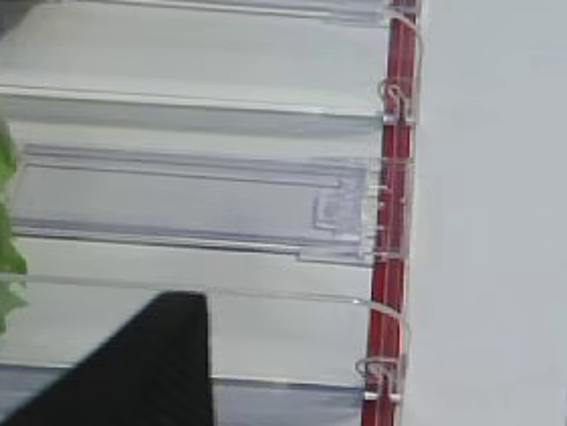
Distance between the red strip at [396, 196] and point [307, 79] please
62mm
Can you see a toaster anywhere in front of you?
No, there's no toaster in view.
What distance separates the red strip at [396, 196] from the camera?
340mm
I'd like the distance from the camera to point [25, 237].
338mm
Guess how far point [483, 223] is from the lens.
333mm
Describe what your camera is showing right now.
Several clear plastic pieces lie side by side across a pale surface, with their ends meeting a red strip that runs from top to bottom. To the right of the strip is a plain pale area. Something leafy and green shows at the left edge, and a dark, pointed shape rises from the bottom, probably part of my gripper.
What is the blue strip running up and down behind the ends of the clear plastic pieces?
The strip there is red, not blue, and it looks like an edging or rail along the white surface.
